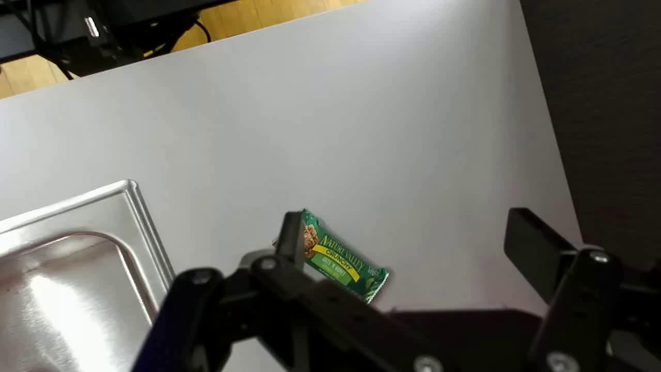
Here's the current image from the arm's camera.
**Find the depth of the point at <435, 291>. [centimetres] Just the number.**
48.8

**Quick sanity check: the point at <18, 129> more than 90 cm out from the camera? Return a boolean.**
False

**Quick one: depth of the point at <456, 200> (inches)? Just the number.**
19.3

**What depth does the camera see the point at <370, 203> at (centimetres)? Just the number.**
46.2

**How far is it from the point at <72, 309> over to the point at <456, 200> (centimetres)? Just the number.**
45.9

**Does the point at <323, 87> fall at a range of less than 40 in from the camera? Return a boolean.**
True

